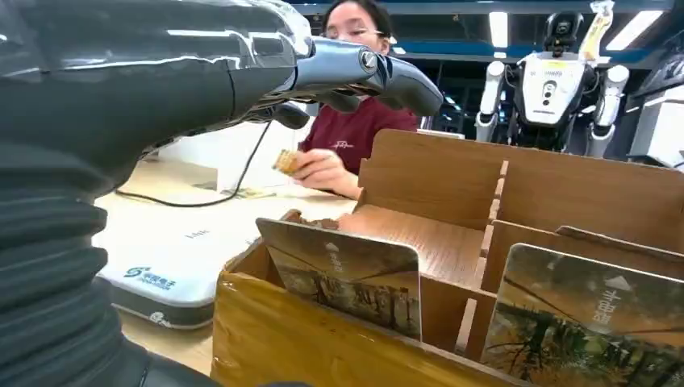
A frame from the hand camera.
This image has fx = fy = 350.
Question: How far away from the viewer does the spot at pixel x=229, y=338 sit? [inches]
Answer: 5.1 in

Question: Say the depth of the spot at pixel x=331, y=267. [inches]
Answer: 3.9 in

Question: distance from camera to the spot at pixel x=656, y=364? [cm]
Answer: 8.3 cm

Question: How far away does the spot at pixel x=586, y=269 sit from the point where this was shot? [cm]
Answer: 8.1 cm

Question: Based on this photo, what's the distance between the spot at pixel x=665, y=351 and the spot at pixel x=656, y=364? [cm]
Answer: 0.5 cm

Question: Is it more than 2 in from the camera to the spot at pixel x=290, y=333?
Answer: Yes

